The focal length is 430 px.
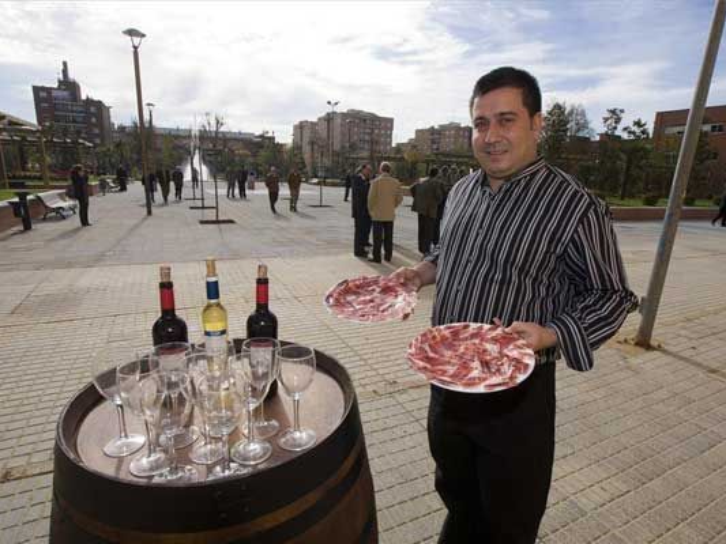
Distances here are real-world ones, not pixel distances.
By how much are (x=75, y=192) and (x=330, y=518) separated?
599 inches

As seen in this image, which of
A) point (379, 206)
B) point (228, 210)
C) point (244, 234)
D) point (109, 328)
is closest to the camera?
point (109, 328)

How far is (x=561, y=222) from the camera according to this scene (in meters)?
1.63

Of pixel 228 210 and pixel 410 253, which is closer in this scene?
pixel 410 253

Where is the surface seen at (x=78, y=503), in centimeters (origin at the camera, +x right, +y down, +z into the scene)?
(-76, 62, 117)

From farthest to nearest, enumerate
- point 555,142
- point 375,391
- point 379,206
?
point 555,142, point 379,206, point 375,391

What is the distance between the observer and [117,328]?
17.2 feet

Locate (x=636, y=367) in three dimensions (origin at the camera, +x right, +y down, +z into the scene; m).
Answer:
(2.90, 1.02, 4.48)

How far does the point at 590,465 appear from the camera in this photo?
2.97 meters

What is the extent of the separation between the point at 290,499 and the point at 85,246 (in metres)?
11.2

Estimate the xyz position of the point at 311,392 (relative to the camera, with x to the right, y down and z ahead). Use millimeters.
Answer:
(-207, 486, 1745)

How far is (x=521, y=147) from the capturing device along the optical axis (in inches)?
67.3

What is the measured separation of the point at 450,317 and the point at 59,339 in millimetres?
4836

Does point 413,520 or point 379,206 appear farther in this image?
point 379,206

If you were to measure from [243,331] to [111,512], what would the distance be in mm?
4124

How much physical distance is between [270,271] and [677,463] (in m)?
6.78

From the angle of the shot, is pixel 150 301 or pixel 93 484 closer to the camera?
pixel 93 484

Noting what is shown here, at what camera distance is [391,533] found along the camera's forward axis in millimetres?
2420

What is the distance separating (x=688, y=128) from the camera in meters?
4.49

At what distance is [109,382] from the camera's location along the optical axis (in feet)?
5.02

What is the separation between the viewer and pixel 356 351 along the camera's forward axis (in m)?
4.81

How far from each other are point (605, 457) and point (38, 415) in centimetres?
433

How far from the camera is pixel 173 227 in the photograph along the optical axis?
45.1ft
